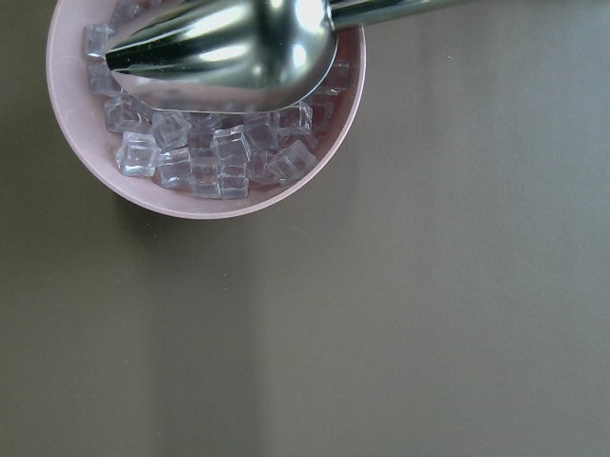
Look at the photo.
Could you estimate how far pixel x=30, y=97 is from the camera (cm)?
about 37.1cm
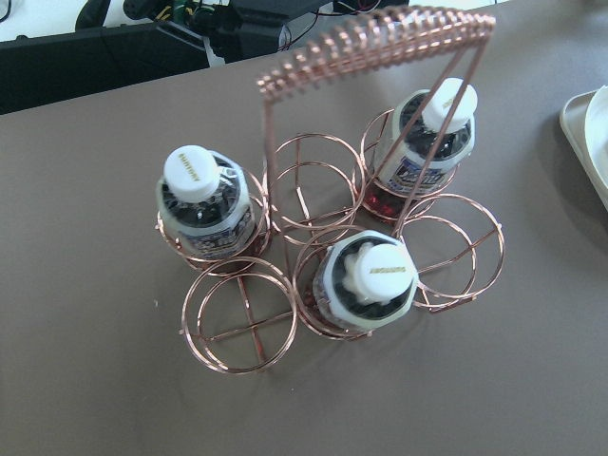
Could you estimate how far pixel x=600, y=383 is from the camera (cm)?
about 44.2cm
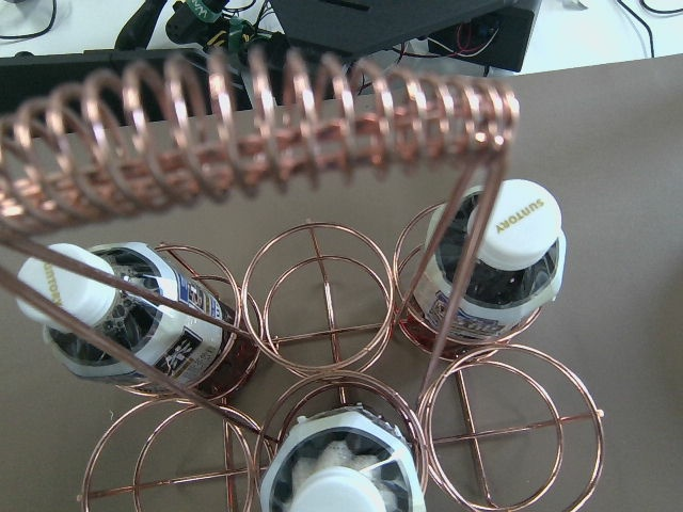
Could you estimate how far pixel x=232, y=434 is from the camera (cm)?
about 36.3cm
